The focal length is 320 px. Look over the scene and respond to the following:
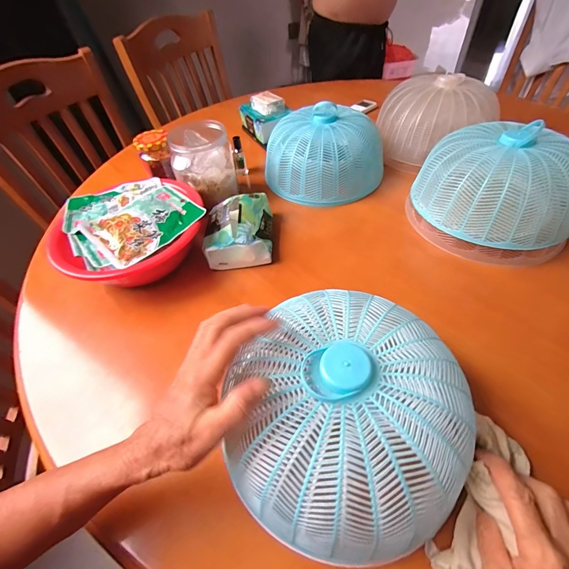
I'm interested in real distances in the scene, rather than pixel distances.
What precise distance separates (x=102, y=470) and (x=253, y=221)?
36.8 centimetres

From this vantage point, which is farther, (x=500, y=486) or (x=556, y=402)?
(x=556, y=402)

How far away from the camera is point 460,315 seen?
1.429 ft

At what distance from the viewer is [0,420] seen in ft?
2.06

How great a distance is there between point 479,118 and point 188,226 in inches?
22.01

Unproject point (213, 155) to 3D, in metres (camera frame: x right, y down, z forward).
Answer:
(-0.122, -0.221, 0.542)

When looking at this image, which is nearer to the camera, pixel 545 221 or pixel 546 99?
pixel 545 221

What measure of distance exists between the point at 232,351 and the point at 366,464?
126 millimetres

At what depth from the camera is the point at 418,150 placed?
2.057 ft

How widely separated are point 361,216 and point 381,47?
1051 mm

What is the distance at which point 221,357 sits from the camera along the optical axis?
0.25 metres

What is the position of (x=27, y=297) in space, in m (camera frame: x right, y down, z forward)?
(-0.420, 0.020, 0.517)

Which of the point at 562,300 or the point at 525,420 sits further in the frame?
the point at 562,300

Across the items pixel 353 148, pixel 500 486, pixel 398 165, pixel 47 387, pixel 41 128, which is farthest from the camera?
pixel 41 128

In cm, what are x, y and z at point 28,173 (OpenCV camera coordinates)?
(-75.7, -32.9, 93.6)

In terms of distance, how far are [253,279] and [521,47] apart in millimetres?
1669

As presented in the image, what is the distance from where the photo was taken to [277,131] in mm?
607

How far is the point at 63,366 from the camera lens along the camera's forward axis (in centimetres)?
43.2

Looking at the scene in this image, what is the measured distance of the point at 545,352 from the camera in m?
0.40

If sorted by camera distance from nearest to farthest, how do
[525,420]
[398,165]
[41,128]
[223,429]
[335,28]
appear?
[223,429]
[525,420]
[398,165]
[41,128]
[335,28]

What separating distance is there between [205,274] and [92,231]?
172mm

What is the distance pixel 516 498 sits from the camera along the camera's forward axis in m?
0.24

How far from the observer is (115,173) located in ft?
2.57
